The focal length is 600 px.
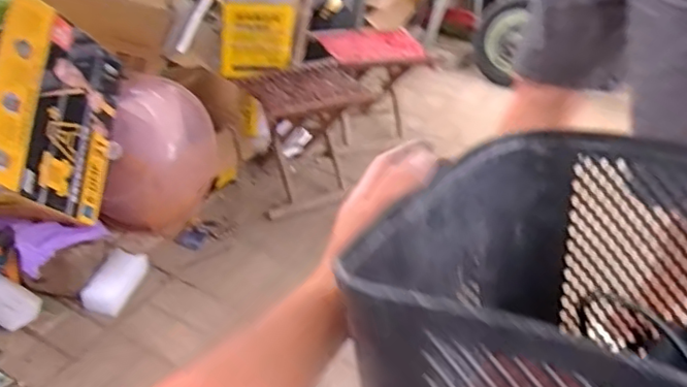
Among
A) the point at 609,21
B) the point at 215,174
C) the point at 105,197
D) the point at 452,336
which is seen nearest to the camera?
the point at 452,336

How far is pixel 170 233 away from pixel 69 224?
287mm

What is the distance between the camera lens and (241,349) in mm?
362

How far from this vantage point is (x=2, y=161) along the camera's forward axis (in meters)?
0.978

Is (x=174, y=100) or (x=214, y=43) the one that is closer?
(x=174, y=100)

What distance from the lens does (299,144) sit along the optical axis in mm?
1646

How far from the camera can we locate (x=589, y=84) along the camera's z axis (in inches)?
43.58

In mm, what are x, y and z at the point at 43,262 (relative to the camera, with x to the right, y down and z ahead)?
(-608, 139, 1145)

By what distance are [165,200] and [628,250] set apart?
1.087 metres

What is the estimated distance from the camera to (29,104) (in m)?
1.058

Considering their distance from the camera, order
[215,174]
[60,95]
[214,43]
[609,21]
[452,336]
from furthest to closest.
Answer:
[214,43], [215,174], [60,95], [609,21], [452,336]

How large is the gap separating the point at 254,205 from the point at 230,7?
1.671 feet

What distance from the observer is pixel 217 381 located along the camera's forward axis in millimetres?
351

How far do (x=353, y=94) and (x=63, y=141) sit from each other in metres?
0.699

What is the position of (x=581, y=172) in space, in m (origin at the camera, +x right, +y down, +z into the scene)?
(0.178, -0.015, 0.486)

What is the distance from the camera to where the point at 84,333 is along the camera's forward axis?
114.3 cm

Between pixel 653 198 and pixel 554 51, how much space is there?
0.657m

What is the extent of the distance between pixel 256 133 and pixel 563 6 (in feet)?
3.179

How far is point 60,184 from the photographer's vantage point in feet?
3.655

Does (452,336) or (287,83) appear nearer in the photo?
(452,336)

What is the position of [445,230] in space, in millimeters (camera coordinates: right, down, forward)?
(70, 27, 434)

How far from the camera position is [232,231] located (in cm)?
143.3

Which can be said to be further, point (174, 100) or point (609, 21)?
point (174, 100)
